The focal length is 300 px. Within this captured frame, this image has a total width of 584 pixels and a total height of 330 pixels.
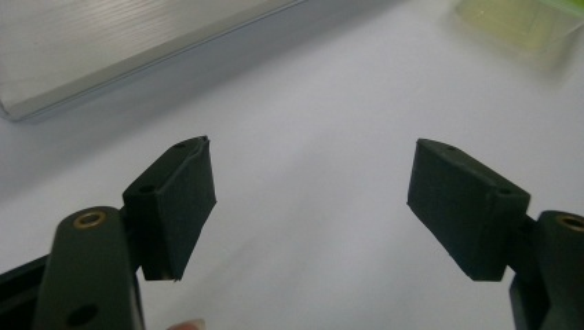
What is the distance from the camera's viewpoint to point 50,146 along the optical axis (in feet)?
0.554

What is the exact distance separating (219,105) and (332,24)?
0.127 m

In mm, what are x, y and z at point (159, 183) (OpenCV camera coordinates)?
(-34, 5, 75)

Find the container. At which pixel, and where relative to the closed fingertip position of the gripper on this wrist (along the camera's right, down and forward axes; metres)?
(524, 21), offset (0.224, -0.138, 0.185)

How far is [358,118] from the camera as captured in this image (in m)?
0.208

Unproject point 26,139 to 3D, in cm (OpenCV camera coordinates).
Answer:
(-15.1, -1.5, 16.9)

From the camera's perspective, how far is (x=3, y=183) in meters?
0.156

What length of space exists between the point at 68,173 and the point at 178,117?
67mm

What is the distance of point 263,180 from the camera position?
0.579 feet

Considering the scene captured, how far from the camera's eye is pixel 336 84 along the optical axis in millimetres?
221

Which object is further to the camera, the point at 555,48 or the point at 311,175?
the point at 555,48

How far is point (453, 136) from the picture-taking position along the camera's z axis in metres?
0.212

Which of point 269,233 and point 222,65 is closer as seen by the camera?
point 269,233

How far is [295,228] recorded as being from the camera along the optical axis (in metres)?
0.165

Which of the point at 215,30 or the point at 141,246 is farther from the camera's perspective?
the point at 215,30

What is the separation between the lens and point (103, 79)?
18.7 cm

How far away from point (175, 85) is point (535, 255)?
20.3 centimetres

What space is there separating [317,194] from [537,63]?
0.246 m
